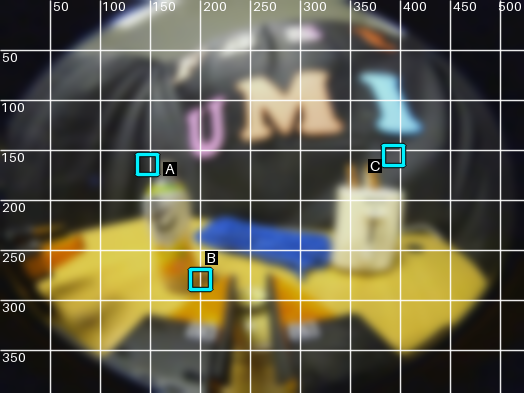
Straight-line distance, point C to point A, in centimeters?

124.1

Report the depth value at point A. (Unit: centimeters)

90.0

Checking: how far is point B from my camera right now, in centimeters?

26.2

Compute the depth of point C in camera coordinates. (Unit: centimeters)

45.1

